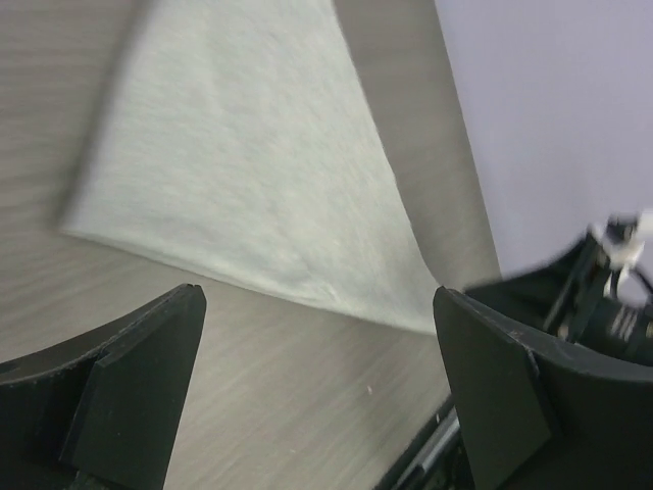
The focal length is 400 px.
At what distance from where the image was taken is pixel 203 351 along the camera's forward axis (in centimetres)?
31.0

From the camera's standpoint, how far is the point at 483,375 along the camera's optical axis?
0.106 meters

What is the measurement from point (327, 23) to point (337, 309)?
29.8 centimetres

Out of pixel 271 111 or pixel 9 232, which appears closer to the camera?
pixel 9 232

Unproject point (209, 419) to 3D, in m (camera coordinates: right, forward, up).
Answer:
(-0.092, 0.310, -0.133)

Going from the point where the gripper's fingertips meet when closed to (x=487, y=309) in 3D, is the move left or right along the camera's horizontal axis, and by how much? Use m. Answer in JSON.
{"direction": "right", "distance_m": 0.050}

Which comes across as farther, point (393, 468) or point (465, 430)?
point (393, 468)

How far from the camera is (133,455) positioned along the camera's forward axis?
9.5cm

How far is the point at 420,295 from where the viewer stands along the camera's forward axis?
1.654 ft

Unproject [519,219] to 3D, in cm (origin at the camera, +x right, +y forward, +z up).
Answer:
(31.3, 64.9, 4.4)

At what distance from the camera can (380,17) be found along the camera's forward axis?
48.8 centimetres

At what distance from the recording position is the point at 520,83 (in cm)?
58.0

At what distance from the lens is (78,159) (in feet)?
0.856

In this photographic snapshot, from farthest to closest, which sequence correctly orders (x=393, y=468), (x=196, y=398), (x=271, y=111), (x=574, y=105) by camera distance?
(x=574, y=105)
(x=393, y=468)
(x=271, y=111)
(x=196, y=398)

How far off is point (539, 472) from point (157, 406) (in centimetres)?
9.4

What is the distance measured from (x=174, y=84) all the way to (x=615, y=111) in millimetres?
541

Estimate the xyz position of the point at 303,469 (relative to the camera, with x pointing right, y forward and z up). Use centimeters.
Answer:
(-2.2, 36.6, -20.4)

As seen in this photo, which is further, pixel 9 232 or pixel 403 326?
pixel 403 326

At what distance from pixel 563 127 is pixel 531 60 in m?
0.105

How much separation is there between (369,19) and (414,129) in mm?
141

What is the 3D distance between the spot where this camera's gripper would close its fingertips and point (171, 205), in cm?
19.2

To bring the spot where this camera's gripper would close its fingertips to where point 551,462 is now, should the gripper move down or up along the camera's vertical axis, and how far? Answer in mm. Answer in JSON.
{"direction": "down", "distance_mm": 23}

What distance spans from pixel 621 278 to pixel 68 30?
0.488 meters

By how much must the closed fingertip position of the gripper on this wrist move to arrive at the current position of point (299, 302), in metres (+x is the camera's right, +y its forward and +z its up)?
(-0.023, 0.227, -0.034)

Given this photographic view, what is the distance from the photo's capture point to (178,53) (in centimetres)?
30.8

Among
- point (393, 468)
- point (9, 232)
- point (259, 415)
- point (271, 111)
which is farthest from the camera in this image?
point (393, 468)

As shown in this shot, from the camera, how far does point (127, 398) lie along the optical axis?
0.300ft
